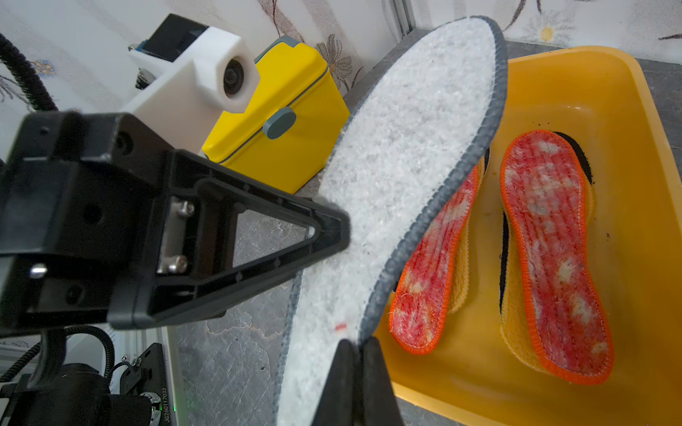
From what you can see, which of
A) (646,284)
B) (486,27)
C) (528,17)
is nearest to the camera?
(486,27)

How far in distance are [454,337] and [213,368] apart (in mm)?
318

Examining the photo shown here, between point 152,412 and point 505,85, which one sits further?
point 152,412

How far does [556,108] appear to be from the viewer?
0.317 metres

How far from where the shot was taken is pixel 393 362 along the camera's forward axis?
0.256 meters

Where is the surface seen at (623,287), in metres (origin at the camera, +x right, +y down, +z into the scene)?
(0.240, 0.059, 0.220)

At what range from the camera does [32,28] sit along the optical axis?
1.248 feet

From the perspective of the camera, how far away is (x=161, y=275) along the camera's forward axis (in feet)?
0.319

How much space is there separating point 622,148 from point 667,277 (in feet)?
0.424

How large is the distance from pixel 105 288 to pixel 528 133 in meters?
0.377

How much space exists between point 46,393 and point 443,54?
439 mm

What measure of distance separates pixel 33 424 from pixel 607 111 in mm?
640

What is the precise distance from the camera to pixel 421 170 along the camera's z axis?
105mm

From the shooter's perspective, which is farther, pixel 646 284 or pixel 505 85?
pixel 646 284

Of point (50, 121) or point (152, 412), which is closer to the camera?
point (50, 121)

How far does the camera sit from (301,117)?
40.2 cm

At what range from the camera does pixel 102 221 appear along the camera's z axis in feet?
0.293

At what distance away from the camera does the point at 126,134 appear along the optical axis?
0.090m

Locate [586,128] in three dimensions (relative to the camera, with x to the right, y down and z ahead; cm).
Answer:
(28.2, -9.0, 29.4)

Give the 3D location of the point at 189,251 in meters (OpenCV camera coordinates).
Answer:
(-0.057, 0.013, 0.106)

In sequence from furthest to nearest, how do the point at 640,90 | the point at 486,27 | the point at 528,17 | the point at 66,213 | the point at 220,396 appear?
the point at 528,17
the point at 220,396
the point at 640,90
the point at 486,27
the point at 66,213

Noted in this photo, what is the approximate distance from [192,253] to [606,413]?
28.5cm

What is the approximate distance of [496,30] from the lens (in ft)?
0.340
